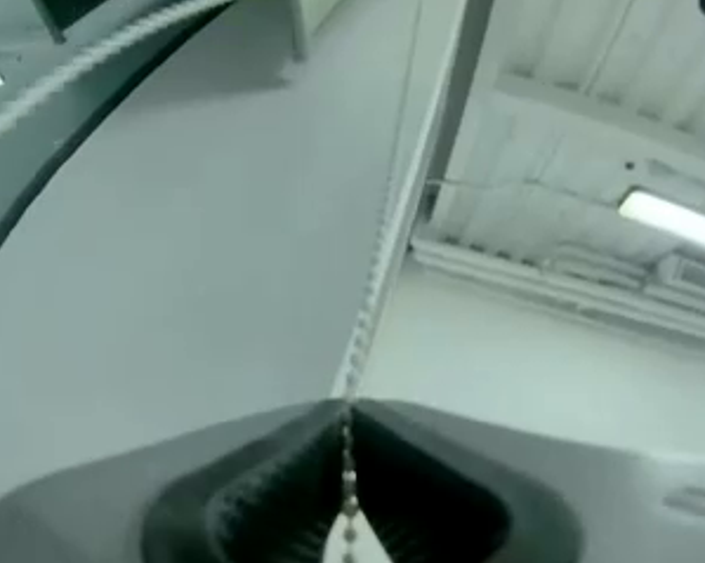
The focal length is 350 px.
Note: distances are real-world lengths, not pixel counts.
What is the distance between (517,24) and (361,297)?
163.7 centimetres

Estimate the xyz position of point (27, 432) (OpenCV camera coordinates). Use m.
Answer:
(-0.235, 0.121, 0.198)

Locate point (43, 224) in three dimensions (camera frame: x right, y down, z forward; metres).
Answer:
(-0.294, -0.045, 0.267)

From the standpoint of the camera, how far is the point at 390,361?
2467 millimetres

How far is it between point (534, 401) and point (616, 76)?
82.76 inches

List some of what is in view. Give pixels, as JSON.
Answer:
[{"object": "bead chain", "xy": [371, 286]}]

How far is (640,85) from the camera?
1241 millimetres

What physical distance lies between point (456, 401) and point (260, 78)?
2.424 metres

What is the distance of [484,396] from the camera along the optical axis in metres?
2.396

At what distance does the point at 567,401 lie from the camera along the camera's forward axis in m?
2.383

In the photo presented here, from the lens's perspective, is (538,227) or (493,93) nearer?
(493,93)

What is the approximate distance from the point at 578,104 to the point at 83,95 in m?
1.834

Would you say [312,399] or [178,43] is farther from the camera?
[178,43]

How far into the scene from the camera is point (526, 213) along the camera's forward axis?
89.25 inches

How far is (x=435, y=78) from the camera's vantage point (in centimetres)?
35.6

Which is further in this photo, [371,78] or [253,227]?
[371,78]

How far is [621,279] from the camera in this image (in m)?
2.308

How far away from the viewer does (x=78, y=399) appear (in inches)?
8.34
